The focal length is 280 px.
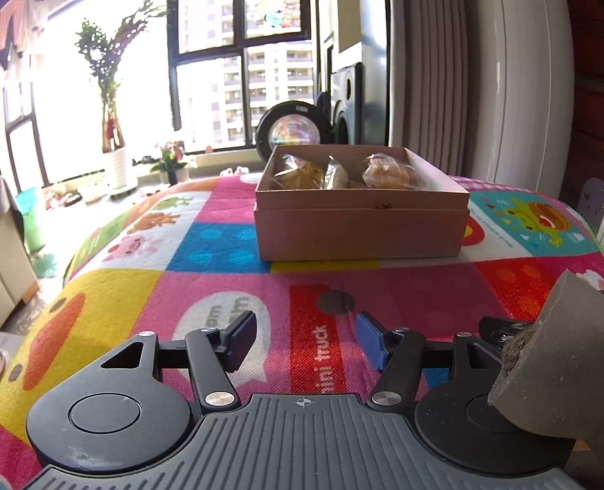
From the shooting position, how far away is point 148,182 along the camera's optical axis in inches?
89.50

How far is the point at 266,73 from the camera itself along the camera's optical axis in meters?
2.152

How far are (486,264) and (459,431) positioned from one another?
246mm

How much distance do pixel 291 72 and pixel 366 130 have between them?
1.577 m

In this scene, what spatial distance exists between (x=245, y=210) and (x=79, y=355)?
0.783ft

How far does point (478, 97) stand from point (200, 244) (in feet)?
3.015

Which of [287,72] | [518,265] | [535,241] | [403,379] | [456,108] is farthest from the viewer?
[287,72]

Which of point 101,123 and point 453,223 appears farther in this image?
point 101,123

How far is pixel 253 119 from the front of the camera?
235.4 centimetres

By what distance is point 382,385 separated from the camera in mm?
65

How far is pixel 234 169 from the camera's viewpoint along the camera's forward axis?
2381 mm

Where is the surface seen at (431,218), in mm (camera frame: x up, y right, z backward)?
(25, 110, -219)

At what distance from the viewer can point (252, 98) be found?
2.251m

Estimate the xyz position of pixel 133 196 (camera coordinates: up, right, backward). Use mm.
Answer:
(444, -1425, -2054)

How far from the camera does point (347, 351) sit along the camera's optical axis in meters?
0.159

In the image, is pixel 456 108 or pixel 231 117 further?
pixel 231 117

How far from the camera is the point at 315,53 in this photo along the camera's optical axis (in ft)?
6.590

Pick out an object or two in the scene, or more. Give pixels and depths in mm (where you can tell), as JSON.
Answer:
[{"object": "grey block", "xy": [555, 362]}, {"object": "play mat", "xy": [211, 294], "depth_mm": 200}]
